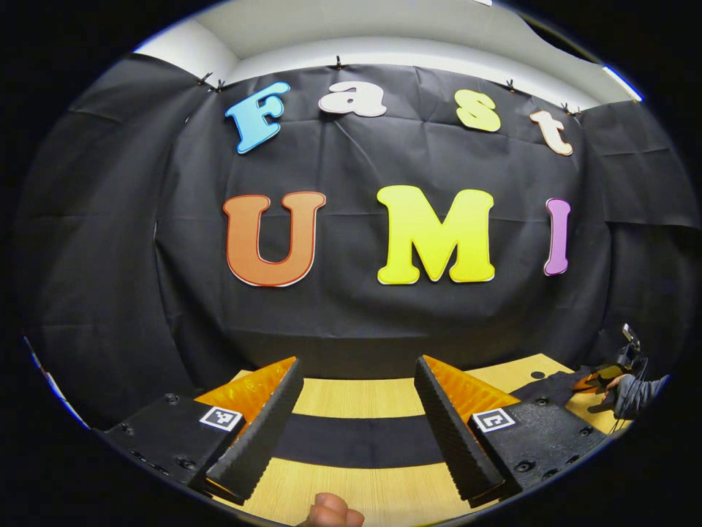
<question>In three-dimensional space, how far apart are the spot at pixel (337,412) and the spot at pixel (477,258)? I need it in inches.</question>
<answer>24.1</answer>
<question>Estimate how far from the lens the spot at pixel (477,258) is. I need it in inches.</question>
<answer>23.4</answer>
<question>Guess how far the spot at pixel (553,338) is from the lens. I need it in inches.</question>
<answer>23.8</answer>
<question>Tell me the distance from the viewpoint to the spot at pixel (348,128). I need it in inches.</question>
<answer>23.2</answer>
<question>distance from camera to the spot at pixel (337,412)? I need it in inches.</question>
<answer>19.3</answer>
